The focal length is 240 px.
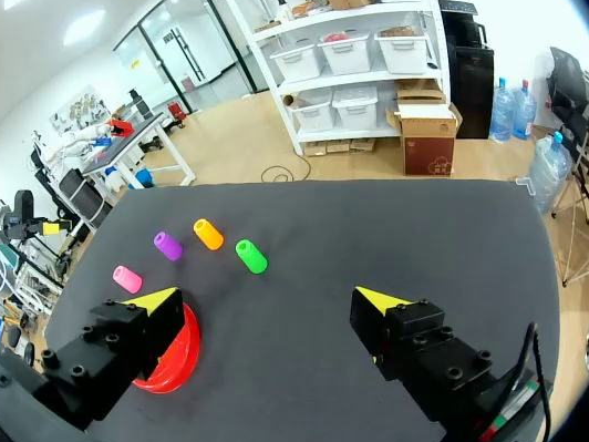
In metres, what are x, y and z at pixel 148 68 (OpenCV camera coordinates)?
(-2.801, -2.999, 3.197)

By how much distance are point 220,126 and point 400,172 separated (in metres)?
2.410

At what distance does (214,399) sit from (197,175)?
226.7 cm

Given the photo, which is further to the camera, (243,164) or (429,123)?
(243,164)

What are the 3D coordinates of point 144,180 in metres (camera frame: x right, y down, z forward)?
(-1.673, -0.448, 2.211)

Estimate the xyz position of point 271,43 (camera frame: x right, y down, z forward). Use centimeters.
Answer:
(-15.7, -147.0, 153.4)

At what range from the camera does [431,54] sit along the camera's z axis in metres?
0.948

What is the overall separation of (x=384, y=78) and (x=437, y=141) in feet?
1.638

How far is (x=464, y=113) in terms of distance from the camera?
1247 mm

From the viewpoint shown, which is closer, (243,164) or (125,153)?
(125,153)

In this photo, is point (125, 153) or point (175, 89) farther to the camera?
point (175, 89)

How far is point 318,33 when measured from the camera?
1374mm

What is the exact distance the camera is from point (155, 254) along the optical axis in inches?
17.89

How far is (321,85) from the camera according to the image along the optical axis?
136.8cm

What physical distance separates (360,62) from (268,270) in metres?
1.429

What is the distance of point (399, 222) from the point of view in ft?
1.062

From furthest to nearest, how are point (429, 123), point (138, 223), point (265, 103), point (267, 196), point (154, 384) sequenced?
point (265, 103) > point (429, 123) > point (138, 223) > point (267, 196) > point (154, 384)

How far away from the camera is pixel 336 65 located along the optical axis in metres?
1.252

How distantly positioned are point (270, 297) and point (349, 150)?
5.293 feet

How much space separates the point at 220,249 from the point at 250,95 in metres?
3.733

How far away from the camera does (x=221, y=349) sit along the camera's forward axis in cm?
27.8

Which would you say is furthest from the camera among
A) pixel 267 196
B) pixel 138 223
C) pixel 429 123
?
pixel 429 123

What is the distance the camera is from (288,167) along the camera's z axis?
1.797 m
